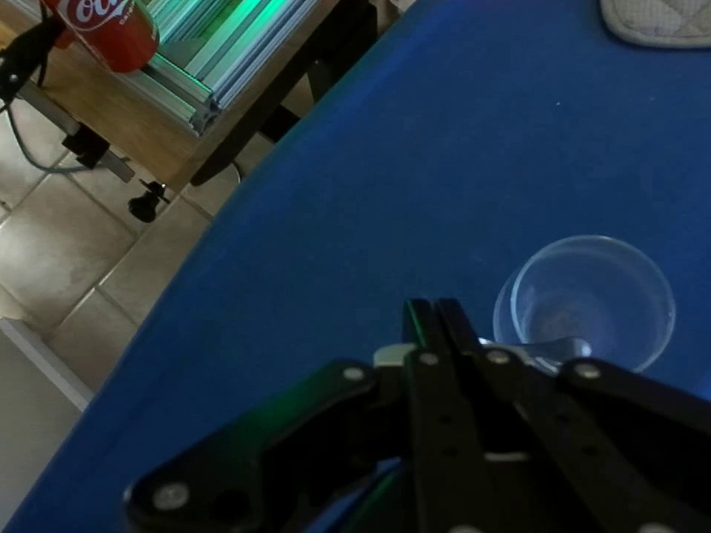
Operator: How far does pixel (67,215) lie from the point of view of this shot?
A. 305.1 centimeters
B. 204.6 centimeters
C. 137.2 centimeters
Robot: C
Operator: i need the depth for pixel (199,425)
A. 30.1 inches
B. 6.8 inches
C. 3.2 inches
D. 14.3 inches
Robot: D
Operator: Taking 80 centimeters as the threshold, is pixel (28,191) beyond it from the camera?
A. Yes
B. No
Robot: A
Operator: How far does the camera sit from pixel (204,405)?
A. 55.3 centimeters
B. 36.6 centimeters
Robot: B
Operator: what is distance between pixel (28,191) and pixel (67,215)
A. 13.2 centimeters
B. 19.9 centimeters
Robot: A
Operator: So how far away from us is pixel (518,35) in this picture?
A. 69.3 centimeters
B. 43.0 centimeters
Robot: B
